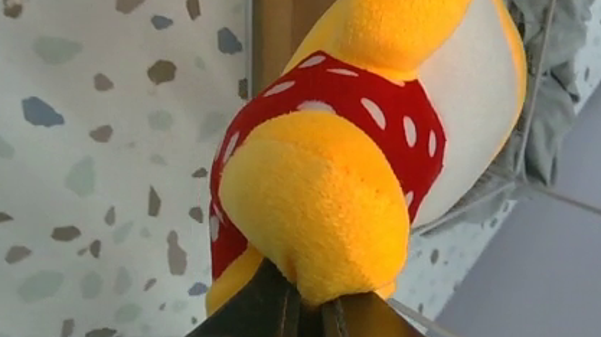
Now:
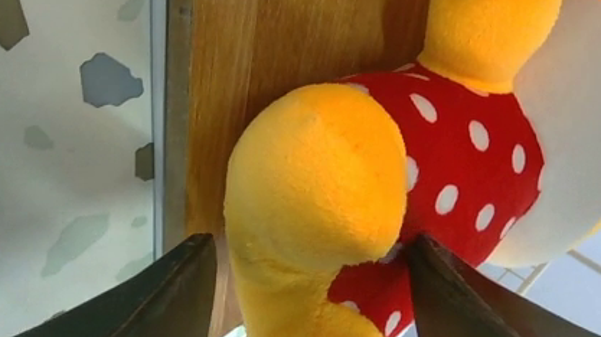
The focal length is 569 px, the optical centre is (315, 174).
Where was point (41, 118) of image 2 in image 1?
[202, 53]
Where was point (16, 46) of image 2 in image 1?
[196, 19]
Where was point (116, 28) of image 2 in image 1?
[231, 16]
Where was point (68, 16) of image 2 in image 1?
[214, 8]
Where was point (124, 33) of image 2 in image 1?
[235, 19]
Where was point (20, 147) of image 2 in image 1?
[194, 66]
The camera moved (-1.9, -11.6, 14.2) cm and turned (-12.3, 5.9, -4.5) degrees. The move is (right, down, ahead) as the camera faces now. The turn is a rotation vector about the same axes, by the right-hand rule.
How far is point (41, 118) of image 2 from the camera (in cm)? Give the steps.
Match in image 1: (202, 53)
Lens distortion: small
With the camera's turn undone = (202, 53) rotated by (12.3, -5.9, 4.5) degrees = (144, -100)
Shift in y = -100 − 118 = -218 px
Pixels from centre = -100 − 174 = -274 px
Depth = (focal length × move down − pixels from centre × move ahead) ÷ shift = (569 × (-11.6) − (-274) × 14.2) ÷ (-218) = (-6600.4 − (-3890.8)) ÷ (-218) = -2709.6 ÷ (-218) = 12.4 cm
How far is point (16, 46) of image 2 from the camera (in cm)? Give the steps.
Match in image 1: (196, 19)
Lens distortion: small
With the camera's turn undone = (196, 19) rotated by (12.3, -5.9, 4.5) degrees = (138, -142)
Shift in y = -142 − 46 = -188 px
Pixels from centre = -142 − 174 = -316 px
Depth = (focal length × move down − pixels from centre × move ahead) ÷ shift = (569 × (-11.6) − (-316) × 14.2) ÷ (-188) = (-6600.4 − (-4487.2)) ÷ (-188) = -2113.2 ÷ (-188) = 11.2 cm
